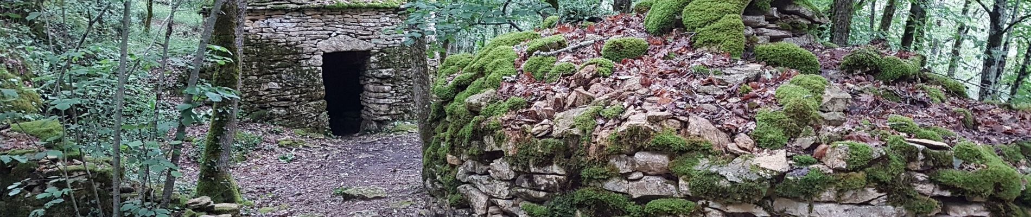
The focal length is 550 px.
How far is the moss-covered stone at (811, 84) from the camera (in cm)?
379.1
